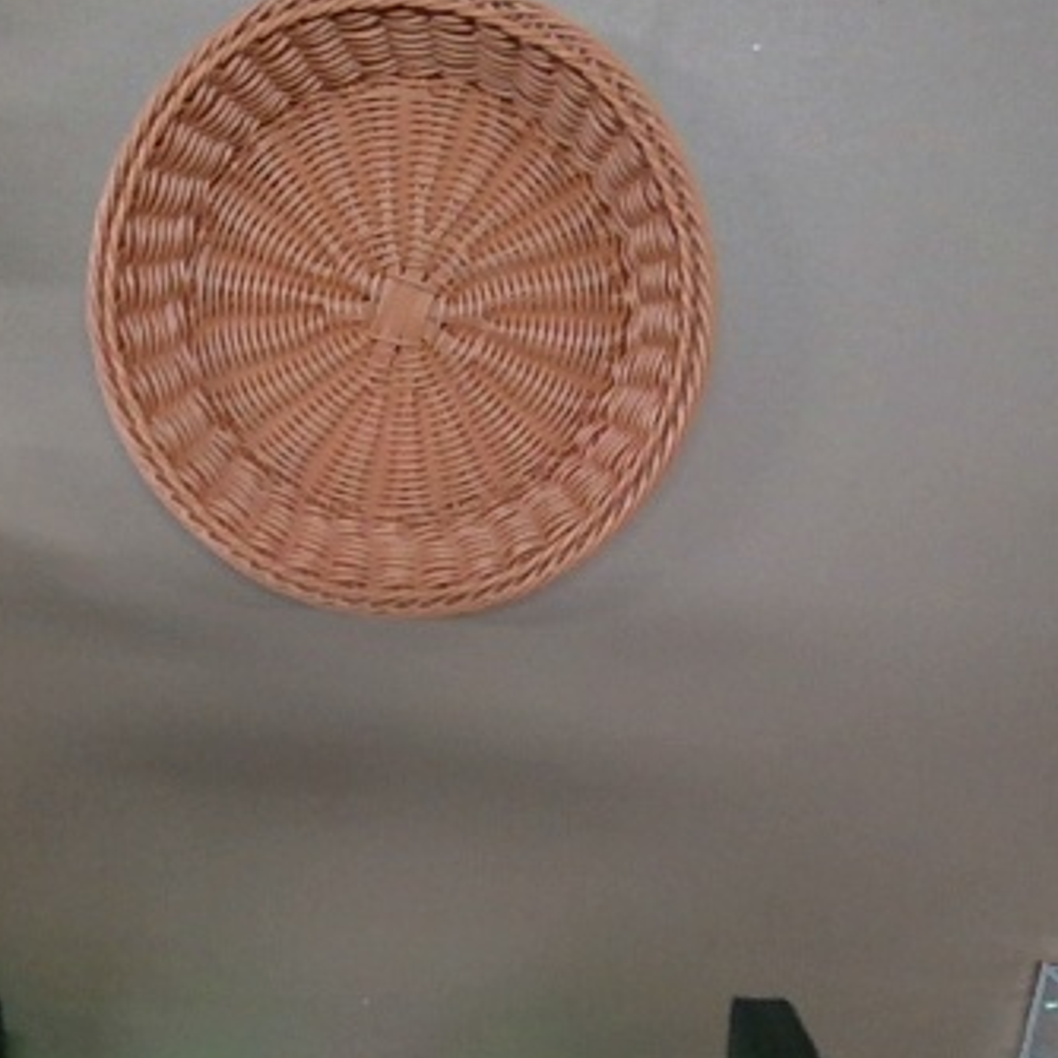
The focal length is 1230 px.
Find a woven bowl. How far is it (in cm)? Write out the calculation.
Position in the image: (400, 283)
Opposite edges: (90, 291), (711, 291)
Span in pixels = 711 − 90 = 621 px
Real span ≈ 29.0 cm
Distance from the camera = focal length × real span ÷ span in pixels = 1230 × 29.0 ÷ 621 = 57.4 cm
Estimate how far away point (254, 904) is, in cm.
72.2
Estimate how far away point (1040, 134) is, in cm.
60.3
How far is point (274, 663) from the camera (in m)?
0.681
